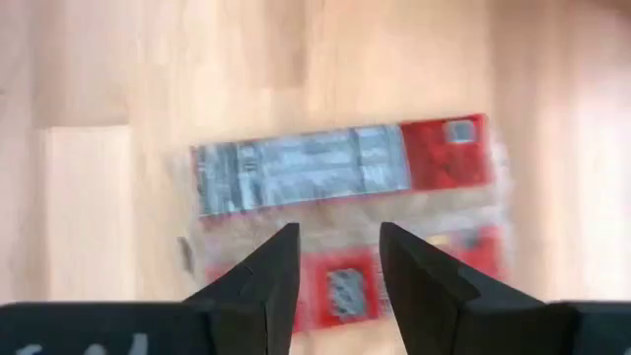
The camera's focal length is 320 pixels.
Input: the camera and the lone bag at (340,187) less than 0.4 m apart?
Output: Yes
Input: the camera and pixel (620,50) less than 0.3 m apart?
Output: Yes
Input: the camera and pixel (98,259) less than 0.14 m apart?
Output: No
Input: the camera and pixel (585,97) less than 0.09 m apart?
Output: No
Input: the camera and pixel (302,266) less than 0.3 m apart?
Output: Yes
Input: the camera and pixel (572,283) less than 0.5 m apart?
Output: Yes
